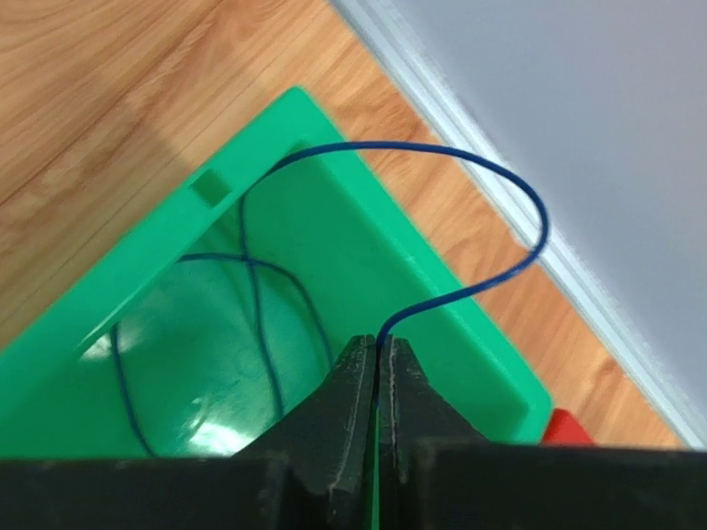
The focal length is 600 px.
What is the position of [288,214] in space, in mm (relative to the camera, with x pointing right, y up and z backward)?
(-19, 15, -177)

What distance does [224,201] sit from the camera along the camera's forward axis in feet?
0.430

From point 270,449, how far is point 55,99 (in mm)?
156

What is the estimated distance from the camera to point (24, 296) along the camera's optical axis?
0.180 meters

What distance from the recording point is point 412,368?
0.394 feet

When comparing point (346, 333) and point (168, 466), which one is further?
point (346, 333)

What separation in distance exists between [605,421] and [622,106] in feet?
0.524

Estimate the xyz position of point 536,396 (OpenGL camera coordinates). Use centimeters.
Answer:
(5.4, -3.9, -17.3)

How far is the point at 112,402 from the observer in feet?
0.610

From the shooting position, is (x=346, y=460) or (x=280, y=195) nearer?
(x=346, y=460)

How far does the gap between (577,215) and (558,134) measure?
0.058 meters

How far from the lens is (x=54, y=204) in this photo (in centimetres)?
18.7

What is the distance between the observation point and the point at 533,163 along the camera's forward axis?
345mm

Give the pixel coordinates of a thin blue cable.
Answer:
[493,165]

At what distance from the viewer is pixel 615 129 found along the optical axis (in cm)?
29.7

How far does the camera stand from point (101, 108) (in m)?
0.198

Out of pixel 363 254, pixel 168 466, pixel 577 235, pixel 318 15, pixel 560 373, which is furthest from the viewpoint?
pixel 577 235

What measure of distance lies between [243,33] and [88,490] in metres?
0.218
